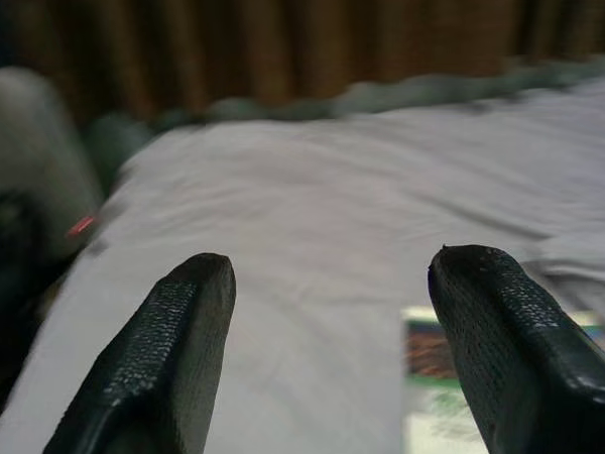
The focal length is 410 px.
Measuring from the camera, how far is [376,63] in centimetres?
98.1

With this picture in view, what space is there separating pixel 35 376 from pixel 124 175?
496 mm

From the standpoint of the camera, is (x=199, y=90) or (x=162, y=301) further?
(x=199, y=90)

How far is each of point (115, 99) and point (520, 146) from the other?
85.8 centimetres

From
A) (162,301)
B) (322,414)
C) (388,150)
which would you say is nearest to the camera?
(162,301)

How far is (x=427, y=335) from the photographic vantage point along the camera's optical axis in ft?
1.456

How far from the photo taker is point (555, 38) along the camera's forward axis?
985mm

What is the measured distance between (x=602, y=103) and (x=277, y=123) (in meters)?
0.728

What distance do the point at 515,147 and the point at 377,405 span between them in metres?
0.640

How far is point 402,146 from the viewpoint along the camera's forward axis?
84.0cm

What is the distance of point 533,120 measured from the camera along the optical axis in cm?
88.0

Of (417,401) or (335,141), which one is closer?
(417,401)

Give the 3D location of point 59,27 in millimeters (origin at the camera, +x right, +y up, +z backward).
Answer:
(-513, 421, -873)

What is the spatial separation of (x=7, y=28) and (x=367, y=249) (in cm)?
85.8

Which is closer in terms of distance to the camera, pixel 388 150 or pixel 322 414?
pixel 322 414

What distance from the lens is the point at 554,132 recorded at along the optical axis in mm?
835

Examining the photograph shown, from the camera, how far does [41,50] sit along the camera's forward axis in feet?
2.868

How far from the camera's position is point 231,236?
2.071 feet

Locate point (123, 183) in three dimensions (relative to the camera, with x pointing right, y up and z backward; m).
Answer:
(-0.364, 0.089, -0.838)

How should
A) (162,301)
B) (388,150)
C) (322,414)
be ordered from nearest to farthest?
1. (162,301)
2. (322,414)
3. (388,150)

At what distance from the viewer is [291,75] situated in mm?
953

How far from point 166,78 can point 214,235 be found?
458mm

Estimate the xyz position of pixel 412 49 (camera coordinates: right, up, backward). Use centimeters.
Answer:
(26.2, 42.1, -97.7)
